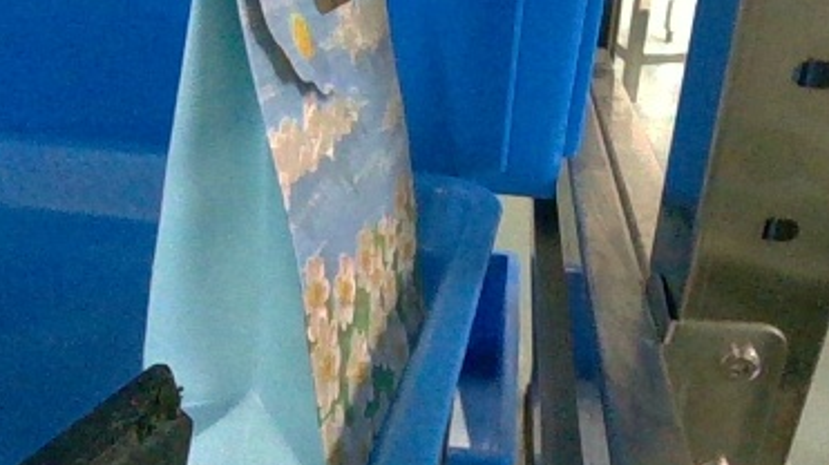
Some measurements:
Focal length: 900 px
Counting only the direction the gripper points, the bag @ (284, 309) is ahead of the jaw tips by 10.2 cm.
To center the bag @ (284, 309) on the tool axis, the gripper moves 5.9 cm left and 6.6 cm down.
